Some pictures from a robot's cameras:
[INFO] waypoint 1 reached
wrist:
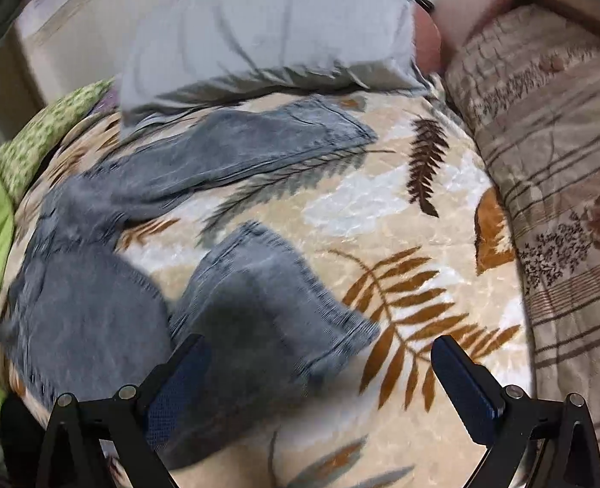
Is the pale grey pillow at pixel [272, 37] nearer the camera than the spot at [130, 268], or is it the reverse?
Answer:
The spot at [130, 268].
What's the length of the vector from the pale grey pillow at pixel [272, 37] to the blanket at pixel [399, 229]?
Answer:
39.8 centimeters.
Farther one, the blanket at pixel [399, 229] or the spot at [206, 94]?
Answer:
The spot at [206, 94].
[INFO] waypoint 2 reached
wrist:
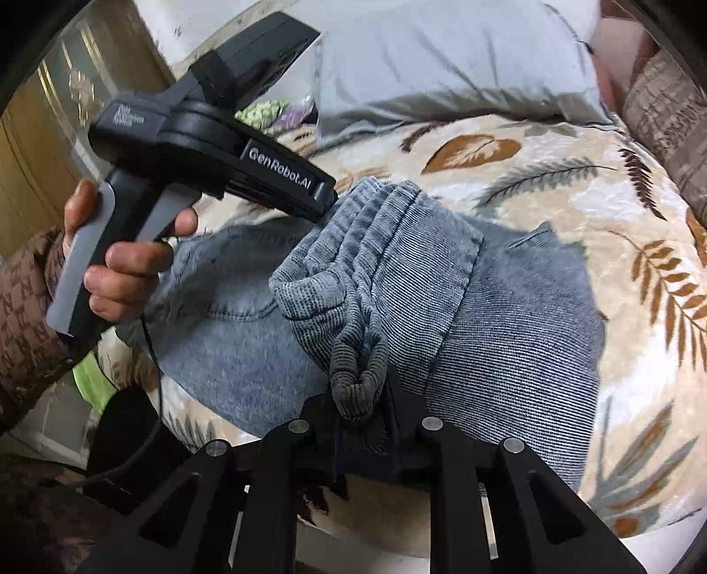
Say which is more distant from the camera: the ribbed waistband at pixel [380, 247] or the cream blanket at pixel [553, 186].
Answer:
The cream blanket.
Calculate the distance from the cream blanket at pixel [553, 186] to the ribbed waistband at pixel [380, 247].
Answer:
25.4 centimeters.
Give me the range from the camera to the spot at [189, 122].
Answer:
6.9 centimeters.
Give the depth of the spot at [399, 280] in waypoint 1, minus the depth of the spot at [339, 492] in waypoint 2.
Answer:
8.1 centimeters.
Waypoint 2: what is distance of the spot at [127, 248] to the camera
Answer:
9.5 centimeters.
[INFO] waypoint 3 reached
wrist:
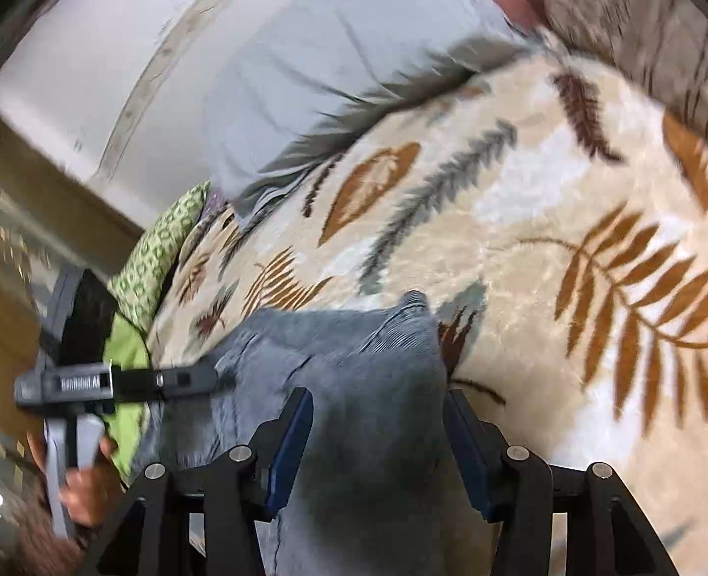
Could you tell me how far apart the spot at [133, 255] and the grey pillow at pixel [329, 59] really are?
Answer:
73.9 centimeters.
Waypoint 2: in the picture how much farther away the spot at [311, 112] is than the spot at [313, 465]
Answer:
57.5 centimeters.
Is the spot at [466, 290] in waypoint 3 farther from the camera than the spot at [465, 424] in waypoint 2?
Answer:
Yes.
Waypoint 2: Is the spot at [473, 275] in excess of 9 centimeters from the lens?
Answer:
Yes.
